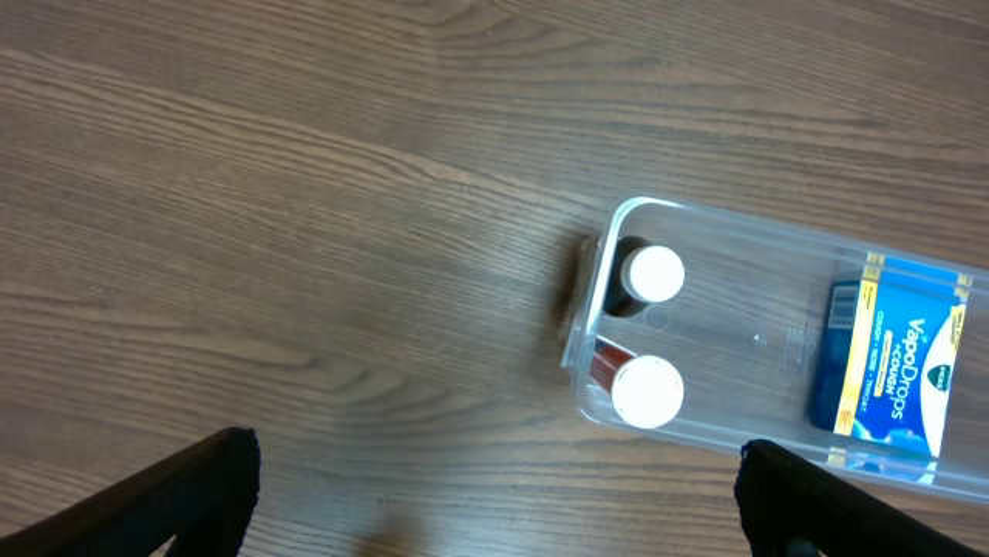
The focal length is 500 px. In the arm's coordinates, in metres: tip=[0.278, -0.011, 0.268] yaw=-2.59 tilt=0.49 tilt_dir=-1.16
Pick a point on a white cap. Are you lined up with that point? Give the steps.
White cap: pixel (646, 387)
Where the gripper would land: (466, 336)
Error right in the image ≈ 0.081 m
Error up in the image ≈ -0.013 m
Image right, in the arm's axes = (cos(yaw), sin(yaw)) = (cos(-2.59), sin(-2.59)) = (-0.852, -0.524)
Image up, in the arm's axes = (-sin(yaw), cos(yaw)) = (0.524, -0.852)
Move = error right × image right + error up × image up = 0.081 × (-0.852, -0.524) + (-0.013) × (0.524, -0.852) = (-0.076, -0.031) m
New position = tip + move = (0.278, -0.011) + (-0.076, -0.031) = (0.202, -0.042) m
Distance to move = √((-0.076)² + (-0.031)²) = 0.082 m
Lined up (within 0.02 m)? 0.082 ≥ 0.02, so no
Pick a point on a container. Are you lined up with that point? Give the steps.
Container: pixel (736, 331)
Where the gripper would land: (466, 336)
Error right in the image ≈ 0.206 m
Error up in the image ≈ 0.004 m
Image right, in the arm's axes = (cos(yaw), sin(yaw)) = (cos(-2.59), sin(-2.59)) = (-0.852, -0.524)
Image up, in the arm's axes = (-sin(yaw), cos(yaw)) = (0.524, -0.852)
Move = error right × image right + error up × image up = 0.206 × (-0.852, -0.524) + 0.004 × (0.524, -0.852) = (-0.173, -0.111) m
New position = tip + move = (0.278, -0.011) + (-0.173, -0.111) = (0.105, -0.122) m
Distance to move = √((-0.173)² + (-0.111)²) = 0.206 m
Lined up (within 0.02 m)? 0.206 ≥ 0.02, so no
